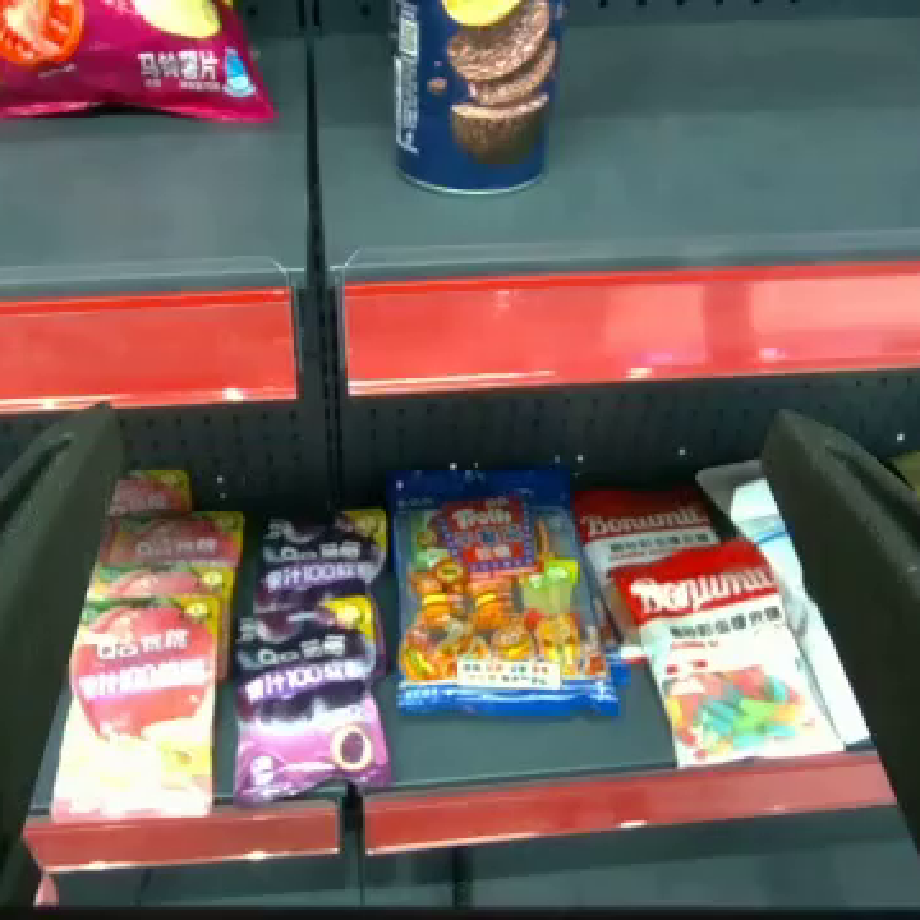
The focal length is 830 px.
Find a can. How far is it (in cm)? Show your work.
Position in the image: (479, 47)
Opposite edges: (397, 97), (553, 97)
Span in pixels = 553 - 397 = 156 px
Physical span: about 6.1 cm
Depth = focal length * physical span / span in pixels = 830 * 6.1 / 156 = 32.5 cm
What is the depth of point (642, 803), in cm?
59.5
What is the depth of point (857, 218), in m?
0.318
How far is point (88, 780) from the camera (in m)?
0.577
